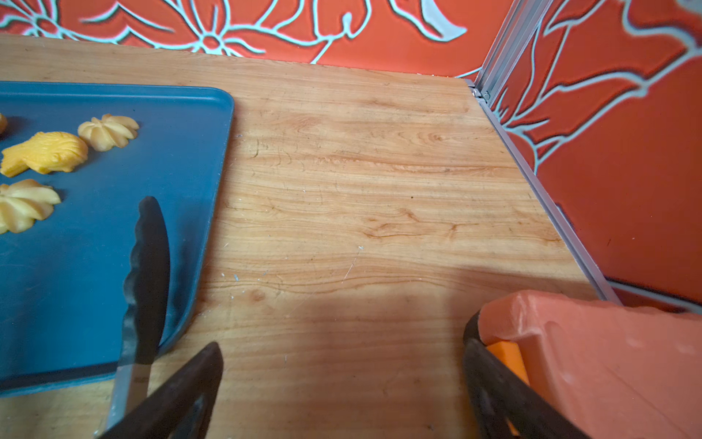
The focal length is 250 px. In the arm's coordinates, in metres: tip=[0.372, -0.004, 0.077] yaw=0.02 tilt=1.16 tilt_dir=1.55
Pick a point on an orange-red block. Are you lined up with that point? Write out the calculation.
Orange-red block: pixel (608, 361)
Spot straight below the gripper: (333, 381)
Error right in the picture: about 0.122 m
Error up in the picture: about 0.003 m
Picture right, in the arm's axes = (cos(yaw), sin(yaw)) = (cos(0.02), sin(0.02)) = (1.000, 0.020)
Picture up, in the arm's axes = (-sin(yaw), cos(yaw)) = (-0.020, 1.000)
Move = error right * picture right + error up * picture up = 0.122 * (1.000, 0.020) + 0.003 * (-0.020, 1.000) = (0.122, 0.005) m
New position = tip + move = (0.372, -0.004) + (0.122, 0.005) = (0.494, 0.001) m
Length of the move = sqrt(0.122^2 + 0.005^2) = 0.122 m
Lined up (within 0.02 m)? 0.122 >= 0.02, so no
